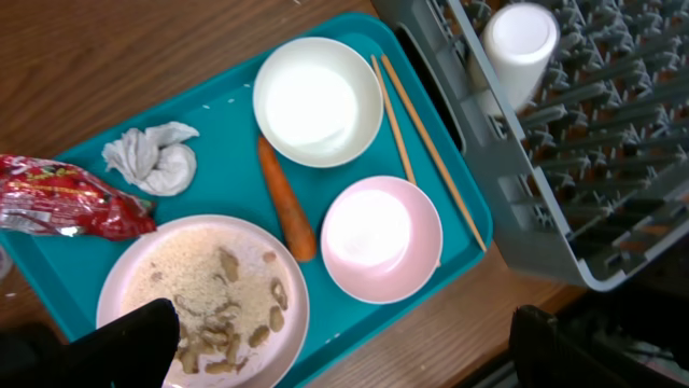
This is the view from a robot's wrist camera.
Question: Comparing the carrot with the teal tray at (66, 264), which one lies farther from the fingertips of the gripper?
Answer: the teal tray

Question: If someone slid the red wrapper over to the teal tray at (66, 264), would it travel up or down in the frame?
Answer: down

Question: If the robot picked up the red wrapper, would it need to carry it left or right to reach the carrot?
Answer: right

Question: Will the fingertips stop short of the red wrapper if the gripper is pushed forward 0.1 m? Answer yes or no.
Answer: yes

